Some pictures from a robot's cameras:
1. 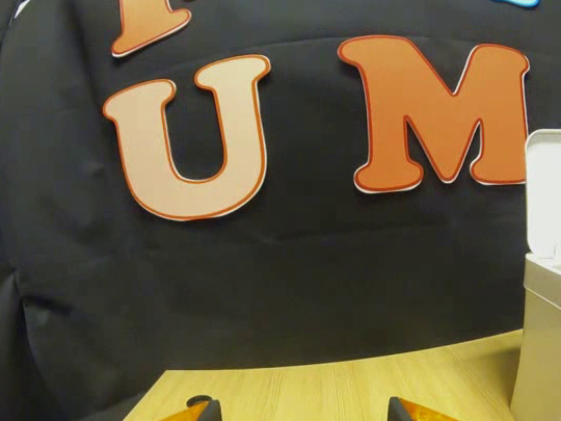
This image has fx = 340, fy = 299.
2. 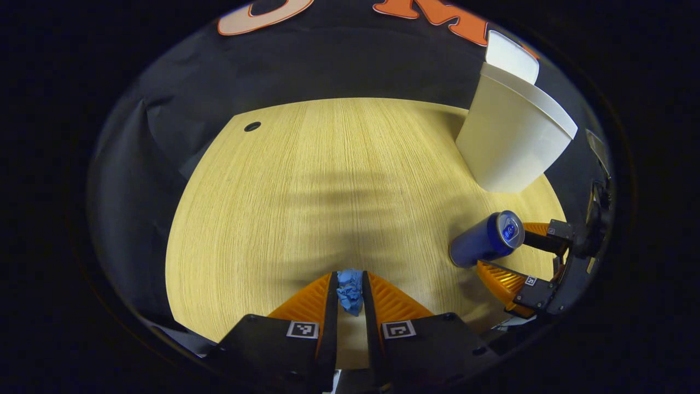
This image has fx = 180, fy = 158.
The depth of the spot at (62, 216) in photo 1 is 32 cm.
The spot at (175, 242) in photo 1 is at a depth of 33 cm.
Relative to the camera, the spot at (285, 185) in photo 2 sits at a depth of 27 cm.
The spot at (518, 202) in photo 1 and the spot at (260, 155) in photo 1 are 26 cm apart.
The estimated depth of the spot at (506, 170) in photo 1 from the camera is 27 cm.
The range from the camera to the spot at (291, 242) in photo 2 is 22 cm.
